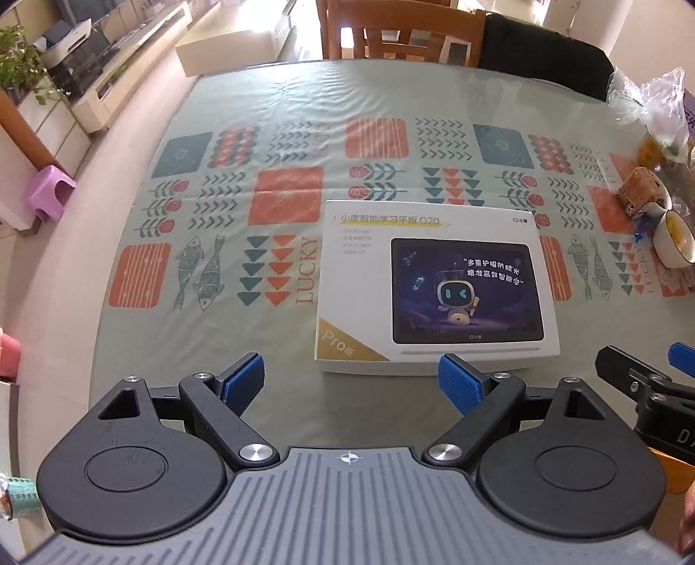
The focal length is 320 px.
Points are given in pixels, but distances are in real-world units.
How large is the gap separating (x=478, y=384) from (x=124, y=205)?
6.038 ft

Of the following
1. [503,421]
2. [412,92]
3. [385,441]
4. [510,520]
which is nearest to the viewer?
[510,520]

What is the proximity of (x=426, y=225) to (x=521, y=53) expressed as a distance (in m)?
0.695

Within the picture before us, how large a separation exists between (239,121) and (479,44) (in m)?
0.624

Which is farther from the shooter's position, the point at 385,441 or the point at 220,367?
the point at 220,367

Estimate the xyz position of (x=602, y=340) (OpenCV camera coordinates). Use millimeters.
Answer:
(350, 85, 346)

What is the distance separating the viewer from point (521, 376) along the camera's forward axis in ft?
1.100

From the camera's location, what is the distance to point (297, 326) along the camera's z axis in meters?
0.367

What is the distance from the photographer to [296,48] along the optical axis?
1901mm

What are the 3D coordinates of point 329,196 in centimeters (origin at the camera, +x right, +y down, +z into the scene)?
(-3.0, -11.6, 43.9)

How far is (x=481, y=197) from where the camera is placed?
1.433 feet

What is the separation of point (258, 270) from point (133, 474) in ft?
1.186

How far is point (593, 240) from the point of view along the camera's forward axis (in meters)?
0.409

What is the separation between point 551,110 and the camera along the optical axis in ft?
1.775

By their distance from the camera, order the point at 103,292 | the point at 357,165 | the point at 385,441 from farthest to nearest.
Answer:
the point at 103,292
the point at 357,165
the point at 385,441

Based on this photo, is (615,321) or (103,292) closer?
(615,321)

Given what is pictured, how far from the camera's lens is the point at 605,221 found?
1.391ft

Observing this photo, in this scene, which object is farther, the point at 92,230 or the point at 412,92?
the point at 92,230

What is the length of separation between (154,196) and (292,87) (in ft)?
1.103

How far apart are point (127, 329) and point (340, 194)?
1.160 ft

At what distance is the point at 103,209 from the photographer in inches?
54.37

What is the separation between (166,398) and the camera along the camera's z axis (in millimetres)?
83

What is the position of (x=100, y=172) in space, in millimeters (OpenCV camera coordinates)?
(-1590, -677, 1504)
